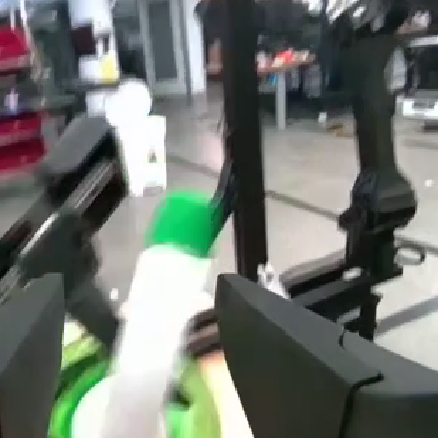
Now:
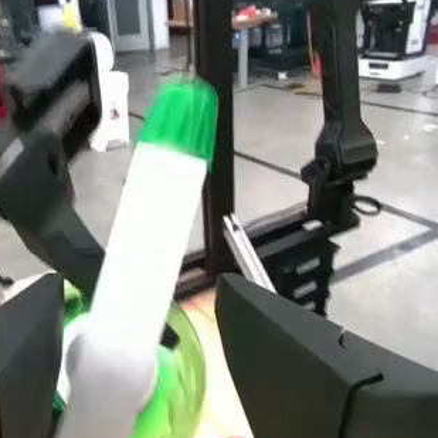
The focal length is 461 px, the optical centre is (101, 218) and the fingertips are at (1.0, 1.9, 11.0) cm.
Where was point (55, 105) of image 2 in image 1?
[81, 184]
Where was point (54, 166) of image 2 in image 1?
[79, 241]
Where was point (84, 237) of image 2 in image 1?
[104, 308]
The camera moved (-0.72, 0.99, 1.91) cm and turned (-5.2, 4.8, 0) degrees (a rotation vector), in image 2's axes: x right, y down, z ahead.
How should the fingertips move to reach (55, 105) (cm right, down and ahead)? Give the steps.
In image 1: (81, 184)
Lens distortion: small
With the camera's turn undone = (81, 184) rotated by (5.2, -4.8, 0) degrees = (42, 141)
Disparity in y = 141 - 105 = 36 px
Pixels from centre = 141 - 218 = -77 px
Depth = (focal length * move down - pixels from centre * move ahead) / disparity = (461 * 0.99 - (-77) * 1.91) / 36 = (456.39 - (-147.07)) / 36 = 603.46 / 36 = 16.8 cm
Right of the camera = (x - centre x) * depth / focal length = (55 - 101) * 16.8 / 461 = -1.7 cm
Down from the camera = (y - centre y) * depth / focal length = (105 - 218) * 16.8 / 461 = -4.1 cm
Offset = (right, down, depth) - fingertips = (-1.7, -4.1, 16.8) - (1.0, 1.9, 11.0) = (-2.7, -6.0, 5.8) cm
Would the fingertips close on that exact spot? no
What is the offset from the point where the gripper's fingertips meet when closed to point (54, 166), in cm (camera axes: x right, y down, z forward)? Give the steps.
In image 1: (79, 241)
Lens distortion: small
With the camera's turn undone = (79, 241) rotated by (5.2, -4.8, 0) degrees = (40, 199)
Disparity in y = 199 - 166 = 33 px
Pixels from centre = 199 - 218 = -19 px
Depth = (focal length * move down - pixels from centre * move ahead) / disparity = (461 * 0.99 - (-19) * 1.91) / 33 = (456.39 - (-36.29)) / 33 = 492.68 / 33 = 14.9 cm
Right of the camera = (x - centre x) * depth / focal length = (54 - 101) * 14.9 / 461 = -1.5 cm
Down from the camera = (y - centre y) * depth / focal length = (166 - 218) * 14.9 / 461 = -1.7 cm
Offset = (right, down, depth) - fingertips = (-1.5, -1.7, 14.9) - (1.0, 1.9, 11.0) = (-2.5, -3.6, 3.9) cm
Would the fingertips close on that exact spot? no
